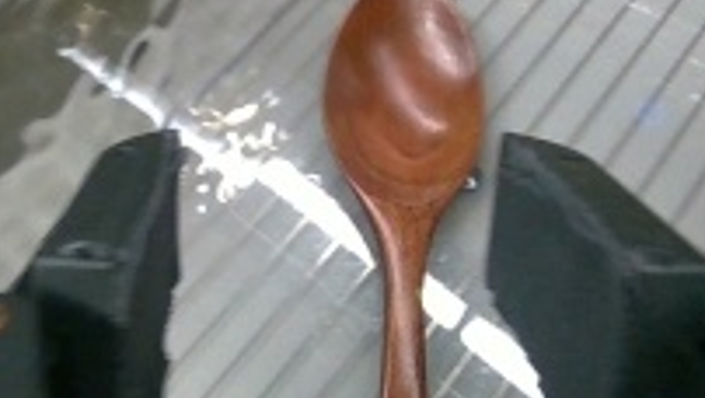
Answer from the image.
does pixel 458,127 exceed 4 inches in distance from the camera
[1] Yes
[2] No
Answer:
1
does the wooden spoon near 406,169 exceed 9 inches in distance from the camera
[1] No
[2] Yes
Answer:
1
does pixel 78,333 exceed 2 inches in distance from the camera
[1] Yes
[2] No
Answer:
1
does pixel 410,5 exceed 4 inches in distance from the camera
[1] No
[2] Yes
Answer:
2
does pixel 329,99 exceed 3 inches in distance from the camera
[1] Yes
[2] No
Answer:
1
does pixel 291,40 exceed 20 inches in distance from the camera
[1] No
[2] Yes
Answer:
1
